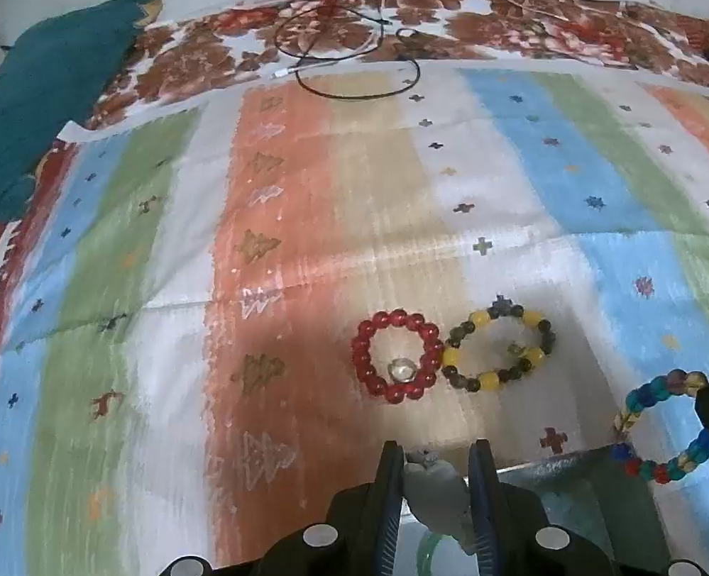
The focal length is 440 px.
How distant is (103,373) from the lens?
31.4 centimetres

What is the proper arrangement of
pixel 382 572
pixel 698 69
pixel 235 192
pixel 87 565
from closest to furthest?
1. pixel 382 572
2. pixel 87 565
3. pixel 235 192
4. pixel 698 69

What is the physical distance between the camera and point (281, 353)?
1.010 feet

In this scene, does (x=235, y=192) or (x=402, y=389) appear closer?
(x=402, y=389)

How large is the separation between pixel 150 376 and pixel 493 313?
0.266m

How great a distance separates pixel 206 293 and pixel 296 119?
0.274 meters

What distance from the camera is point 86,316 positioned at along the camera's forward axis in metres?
0.357

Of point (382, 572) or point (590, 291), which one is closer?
point (382, 572)

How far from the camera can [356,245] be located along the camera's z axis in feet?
1.218

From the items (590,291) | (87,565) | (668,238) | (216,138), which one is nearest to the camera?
(87,565)

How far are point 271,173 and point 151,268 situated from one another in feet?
0.515

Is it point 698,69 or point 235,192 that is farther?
point 698,69

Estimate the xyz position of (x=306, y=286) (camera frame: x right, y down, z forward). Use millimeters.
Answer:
(-38, -1, 346)

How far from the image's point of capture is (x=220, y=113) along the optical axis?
556 mm

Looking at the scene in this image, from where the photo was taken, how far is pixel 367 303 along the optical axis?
13.07 inches

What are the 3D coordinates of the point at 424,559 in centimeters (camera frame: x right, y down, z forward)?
(3.4, 15.0, 20.7)

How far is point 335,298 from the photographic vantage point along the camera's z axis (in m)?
0.337

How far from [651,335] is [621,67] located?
62.3 cm

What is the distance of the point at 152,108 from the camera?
61.8cm

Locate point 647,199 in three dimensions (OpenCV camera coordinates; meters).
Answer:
(0.306, -0.107, 0.386)

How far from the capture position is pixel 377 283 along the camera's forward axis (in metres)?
0.343

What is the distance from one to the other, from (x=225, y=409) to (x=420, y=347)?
0.143 metres

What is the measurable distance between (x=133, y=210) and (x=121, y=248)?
61 millimetres
